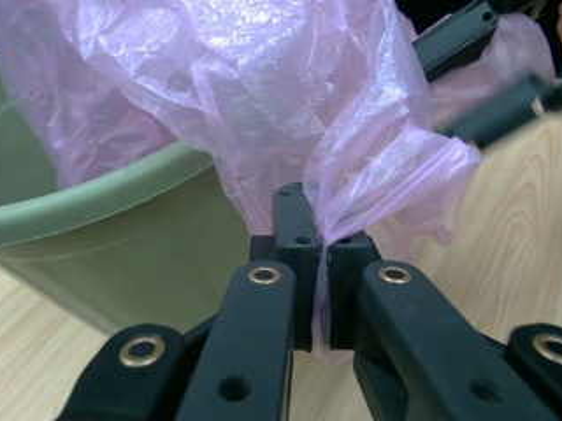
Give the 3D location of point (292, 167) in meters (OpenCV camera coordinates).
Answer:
(0.003, -0.013, 0.114)

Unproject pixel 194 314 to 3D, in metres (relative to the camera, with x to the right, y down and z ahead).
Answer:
(-0.043, 0.052, 0.187)

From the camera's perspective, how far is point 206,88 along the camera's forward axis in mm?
99

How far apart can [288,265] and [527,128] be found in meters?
0.392

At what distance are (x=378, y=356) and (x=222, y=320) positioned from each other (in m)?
0.033

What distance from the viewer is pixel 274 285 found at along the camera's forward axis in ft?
0.233

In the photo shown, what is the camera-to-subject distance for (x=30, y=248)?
12.9cm

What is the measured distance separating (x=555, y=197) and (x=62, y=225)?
0.359m

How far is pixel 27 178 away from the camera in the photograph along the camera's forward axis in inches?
9.52

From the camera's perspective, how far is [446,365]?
0.174 feet

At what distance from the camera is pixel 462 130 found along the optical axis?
0.130 meters

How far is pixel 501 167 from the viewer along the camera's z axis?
1.151 ft

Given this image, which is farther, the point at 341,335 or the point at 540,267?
the point at 540,267

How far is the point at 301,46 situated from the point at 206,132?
1.34 inches

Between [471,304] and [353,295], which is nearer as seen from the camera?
[353,295]

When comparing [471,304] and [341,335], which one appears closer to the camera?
[341,335]

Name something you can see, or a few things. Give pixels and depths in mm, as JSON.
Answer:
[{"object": "bucket", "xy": [36, 218], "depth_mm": 107}, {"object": "bag", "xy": [255, 86], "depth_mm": 99}]

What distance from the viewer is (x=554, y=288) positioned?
26.6cm
